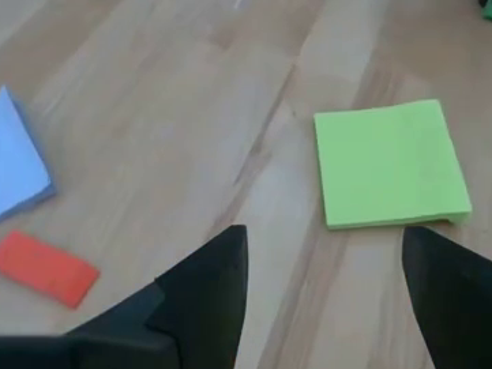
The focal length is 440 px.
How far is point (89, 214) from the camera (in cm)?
23.2
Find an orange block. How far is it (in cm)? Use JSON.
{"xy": [42, 267], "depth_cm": 20.9}
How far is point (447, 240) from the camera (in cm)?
9.6
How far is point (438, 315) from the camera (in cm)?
8.7
